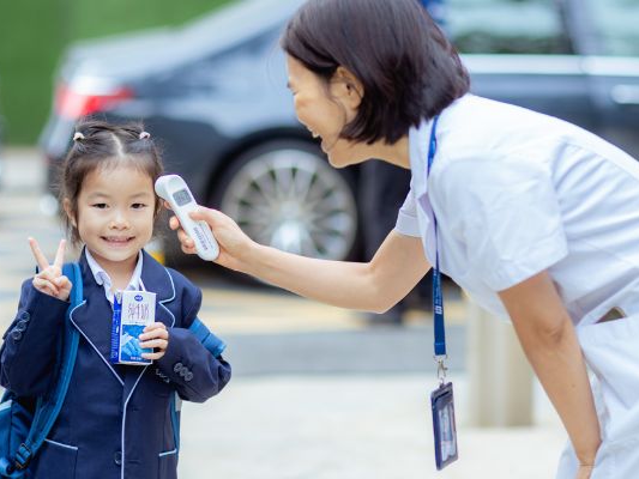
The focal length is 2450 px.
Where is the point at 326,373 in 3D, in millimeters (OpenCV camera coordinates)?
(28, 515, 9442)

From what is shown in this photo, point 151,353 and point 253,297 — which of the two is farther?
point 253,297

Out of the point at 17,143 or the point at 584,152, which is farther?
the point at 17,143

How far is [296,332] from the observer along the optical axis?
1070 centimetres

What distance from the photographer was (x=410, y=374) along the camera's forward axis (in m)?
9.47

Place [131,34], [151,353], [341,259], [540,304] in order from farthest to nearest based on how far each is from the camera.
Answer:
1. [131,34]
2. [341,259]
3. [151,353]
4. [540,304]

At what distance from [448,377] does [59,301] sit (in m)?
5.19

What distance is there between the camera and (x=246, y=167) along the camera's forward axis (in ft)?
39.8

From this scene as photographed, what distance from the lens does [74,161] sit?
4.42 m

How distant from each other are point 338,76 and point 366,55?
0.11 metres

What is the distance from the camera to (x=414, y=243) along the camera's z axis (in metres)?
4.35

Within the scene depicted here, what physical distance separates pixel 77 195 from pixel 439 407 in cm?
86

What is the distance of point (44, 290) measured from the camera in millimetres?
4136

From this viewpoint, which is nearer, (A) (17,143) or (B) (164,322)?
(B) (164,322)

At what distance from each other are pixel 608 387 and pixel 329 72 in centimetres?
64

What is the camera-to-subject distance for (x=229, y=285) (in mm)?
12801

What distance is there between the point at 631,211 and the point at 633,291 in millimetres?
121

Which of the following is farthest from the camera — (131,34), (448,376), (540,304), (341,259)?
(131,34)

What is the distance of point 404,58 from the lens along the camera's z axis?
3.58 meters

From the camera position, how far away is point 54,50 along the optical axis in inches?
1179

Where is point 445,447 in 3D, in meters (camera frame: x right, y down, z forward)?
(0.20, 0.34, 3.95)

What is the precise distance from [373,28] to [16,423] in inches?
46.1

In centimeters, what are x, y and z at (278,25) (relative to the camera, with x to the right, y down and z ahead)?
(-20, -107, 1230)
